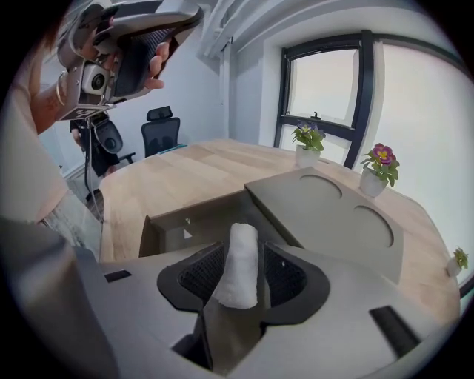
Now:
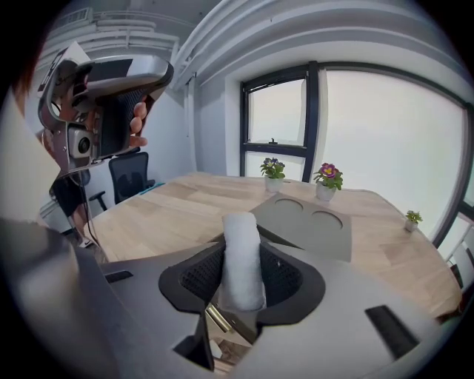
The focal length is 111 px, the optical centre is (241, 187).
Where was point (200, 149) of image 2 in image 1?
[234, 118]
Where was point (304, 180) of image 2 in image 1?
[346, 165]
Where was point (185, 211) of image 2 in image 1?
[191, 171]
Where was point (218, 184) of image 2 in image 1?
[239, 150]
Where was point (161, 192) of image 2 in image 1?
[179, 152]
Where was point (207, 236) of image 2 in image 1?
[197, 202]
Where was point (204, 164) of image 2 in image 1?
[236, 134]
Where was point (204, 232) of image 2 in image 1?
[197, 197]
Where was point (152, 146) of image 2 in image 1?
[185, 112]
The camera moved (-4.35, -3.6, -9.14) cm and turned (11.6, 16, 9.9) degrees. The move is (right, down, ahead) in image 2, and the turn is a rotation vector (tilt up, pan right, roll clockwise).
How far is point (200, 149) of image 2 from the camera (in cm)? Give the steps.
In image 1: (234, 118)
Lens distortion: too large to triangulate
Estimated depth ≈ 184.0 cm
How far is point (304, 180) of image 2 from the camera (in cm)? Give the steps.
In image 1: (346, 165)
Lens distortion: too large to triangulate
Estimated depth ≈ 105.0 cm
